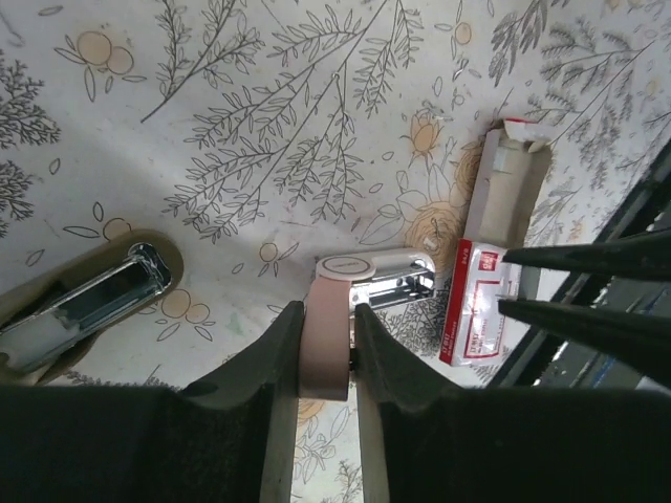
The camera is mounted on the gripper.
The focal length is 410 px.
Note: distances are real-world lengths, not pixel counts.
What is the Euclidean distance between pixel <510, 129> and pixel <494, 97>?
around 1.8 cm
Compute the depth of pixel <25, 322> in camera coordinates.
around 12.9 cm
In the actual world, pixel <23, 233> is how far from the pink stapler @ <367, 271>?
around 12.6 cm
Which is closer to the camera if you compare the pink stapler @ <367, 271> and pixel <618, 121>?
the pink stapler @ <367, 271>
